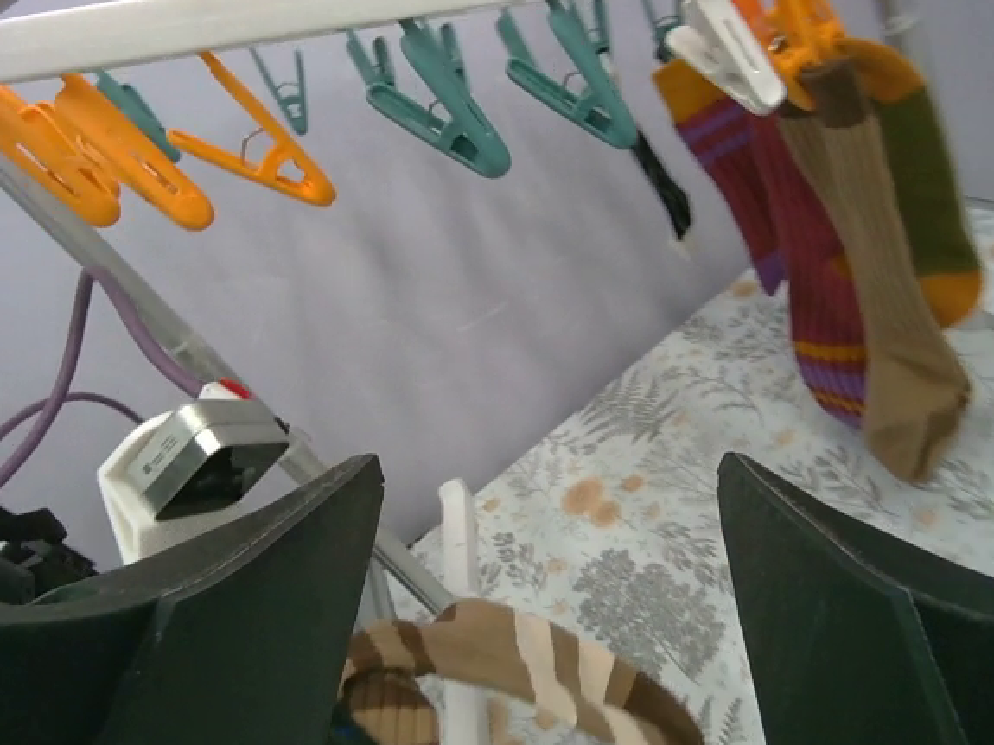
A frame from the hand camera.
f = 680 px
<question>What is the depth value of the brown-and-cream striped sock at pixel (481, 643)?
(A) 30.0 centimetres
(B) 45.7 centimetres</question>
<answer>A</answer>
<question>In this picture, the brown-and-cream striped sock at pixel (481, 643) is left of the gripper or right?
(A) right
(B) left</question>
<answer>B</answer>
